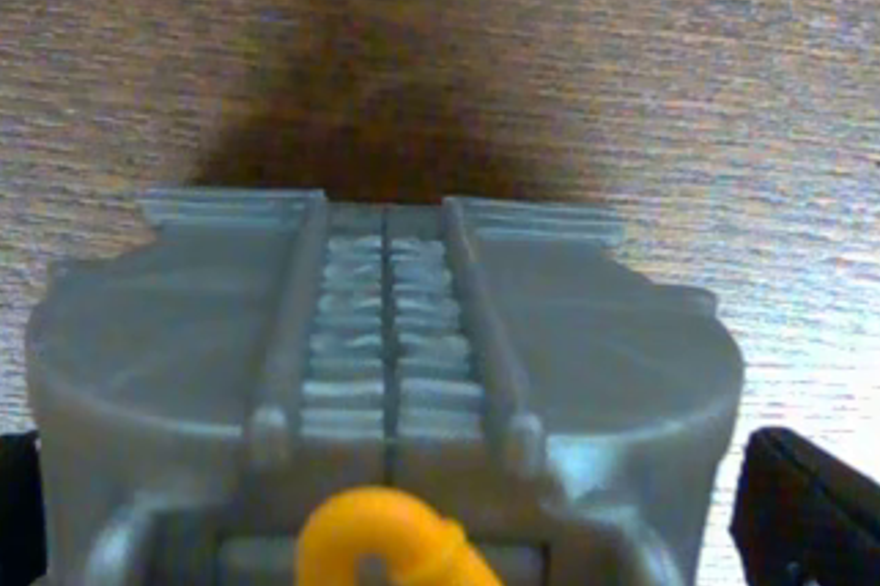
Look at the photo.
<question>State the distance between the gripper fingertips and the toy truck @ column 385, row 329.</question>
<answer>0.029 m</answer>
